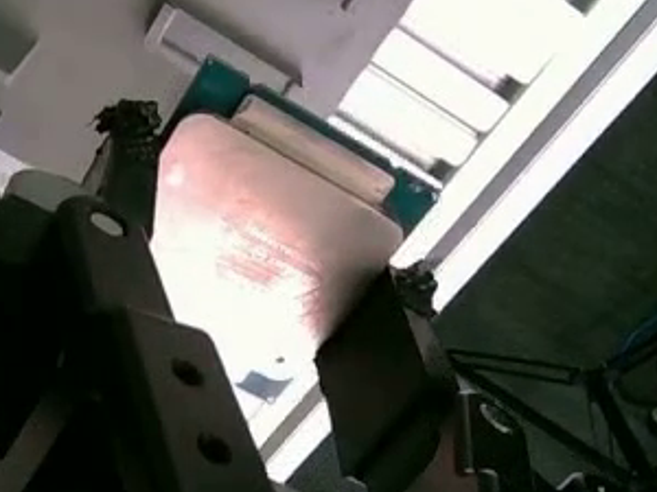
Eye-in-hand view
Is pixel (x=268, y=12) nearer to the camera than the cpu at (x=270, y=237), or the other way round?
It's the cpu at (x=270, y=237).
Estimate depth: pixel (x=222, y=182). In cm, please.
That's 14.0cm.
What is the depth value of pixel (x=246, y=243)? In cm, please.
About 14.5cm.
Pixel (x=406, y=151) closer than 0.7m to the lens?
Yes
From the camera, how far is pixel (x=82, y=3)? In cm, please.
Roughly 31.1cm.
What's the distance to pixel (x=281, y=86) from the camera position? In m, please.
0.320m or so.
